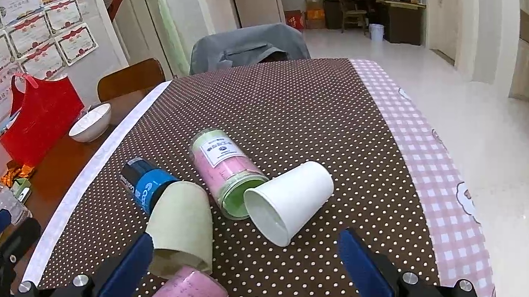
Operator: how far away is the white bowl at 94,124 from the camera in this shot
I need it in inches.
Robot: 21.9 inches
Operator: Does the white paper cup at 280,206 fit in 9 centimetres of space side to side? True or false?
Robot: True
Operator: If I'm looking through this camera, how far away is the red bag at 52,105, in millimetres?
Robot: 691 millimetres
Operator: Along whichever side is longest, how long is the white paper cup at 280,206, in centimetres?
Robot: 10.4 centimetres
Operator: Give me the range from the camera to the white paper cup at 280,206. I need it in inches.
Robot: 8.4 inches
